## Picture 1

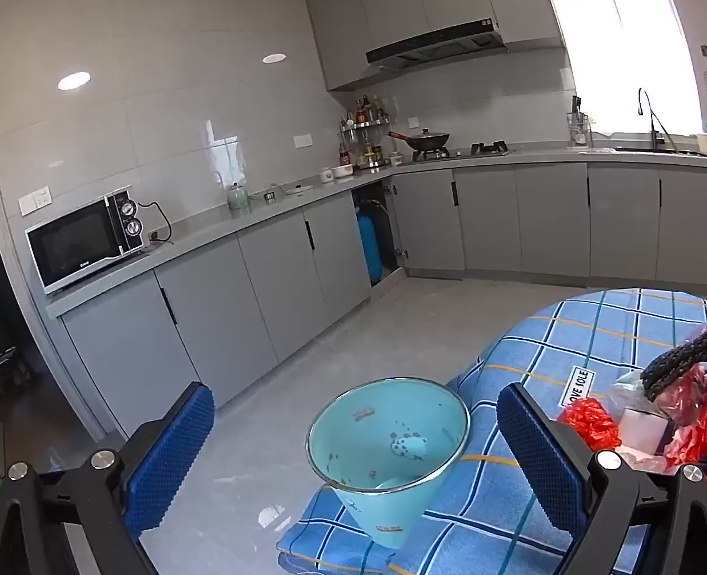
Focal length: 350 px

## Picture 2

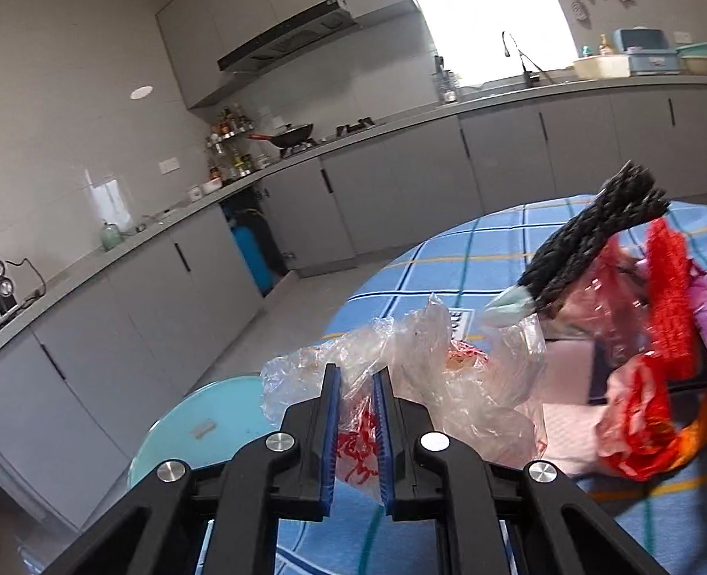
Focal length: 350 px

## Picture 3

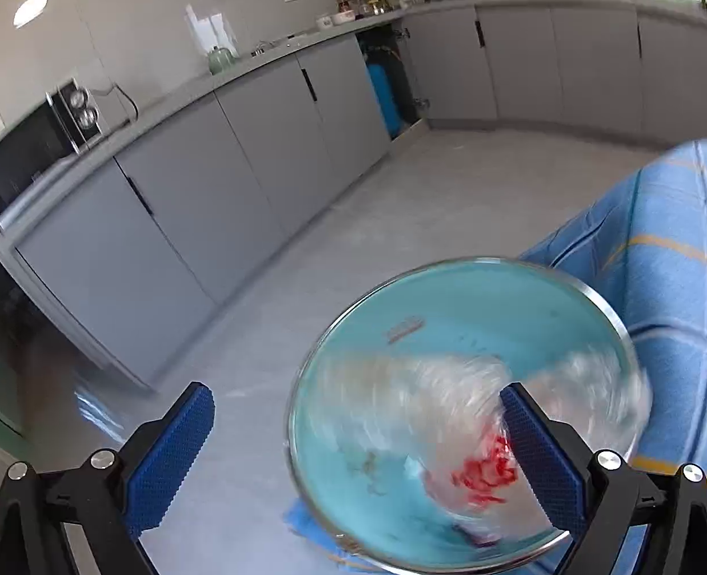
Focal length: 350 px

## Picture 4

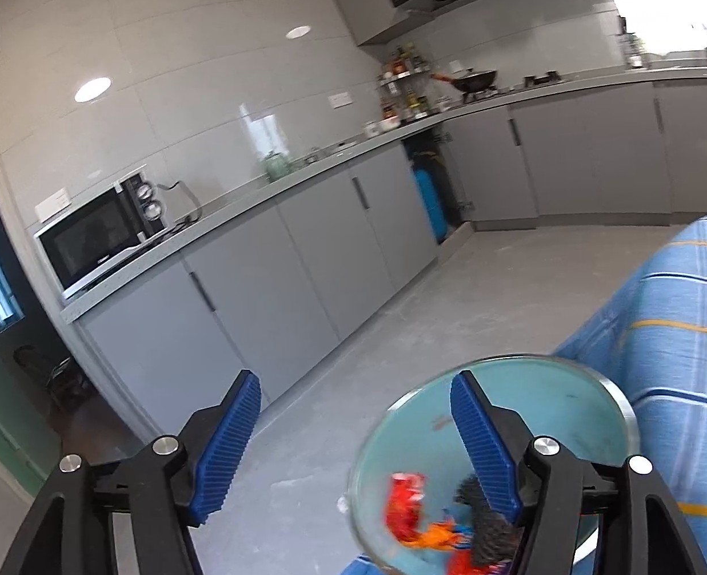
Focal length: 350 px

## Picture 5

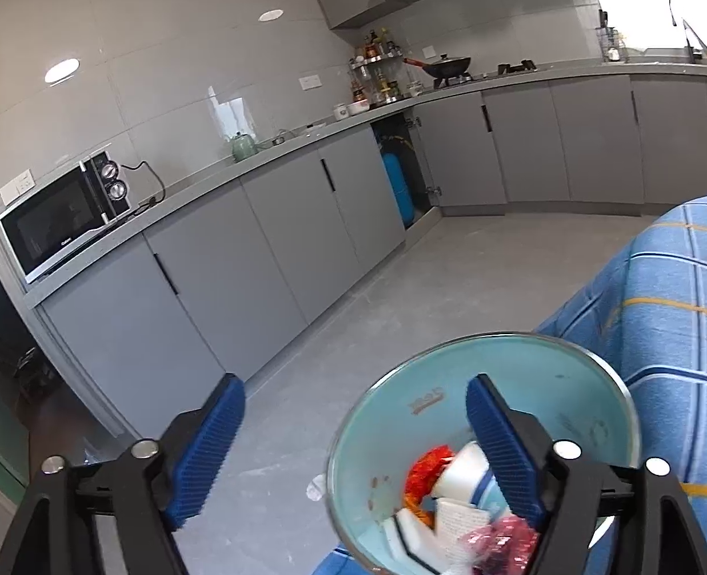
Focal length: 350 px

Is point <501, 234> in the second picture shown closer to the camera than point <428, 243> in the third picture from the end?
yes

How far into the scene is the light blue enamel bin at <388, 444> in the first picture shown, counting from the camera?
0.58 m

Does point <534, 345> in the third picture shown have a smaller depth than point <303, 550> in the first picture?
yes

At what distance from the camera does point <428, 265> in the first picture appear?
2.42 m

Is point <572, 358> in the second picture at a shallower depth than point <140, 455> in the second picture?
yes

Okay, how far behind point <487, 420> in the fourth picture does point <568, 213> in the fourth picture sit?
1.60 m

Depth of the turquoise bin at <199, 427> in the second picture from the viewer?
0.42 m

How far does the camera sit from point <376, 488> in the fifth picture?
0.29 m

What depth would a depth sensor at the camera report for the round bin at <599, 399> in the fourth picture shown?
0.23 m

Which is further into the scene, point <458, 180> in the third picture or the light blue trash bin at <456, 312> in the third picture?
point <458, 180> in the third picture

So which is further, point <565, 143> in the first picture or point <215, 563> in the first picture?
point <565, 143> in the first picture

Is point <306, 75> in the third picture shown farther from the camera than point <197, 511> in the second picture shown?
yes

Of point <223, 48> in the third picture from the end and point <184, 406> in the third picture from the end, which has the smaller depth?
point <184, 406> in the third picture from the end

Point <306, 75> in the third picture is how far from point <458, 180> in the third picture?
0.81 m

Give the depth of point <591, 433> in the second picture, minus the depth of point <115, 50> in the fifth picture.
-0.98 m

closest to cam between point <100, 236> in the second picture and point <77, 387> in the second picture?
point <77, 387> in the second picture

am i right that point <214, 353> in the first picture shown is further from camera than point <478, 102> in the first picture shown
no

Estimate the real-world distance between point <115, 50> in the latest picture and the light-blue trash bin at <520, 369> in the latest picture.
2.00 m

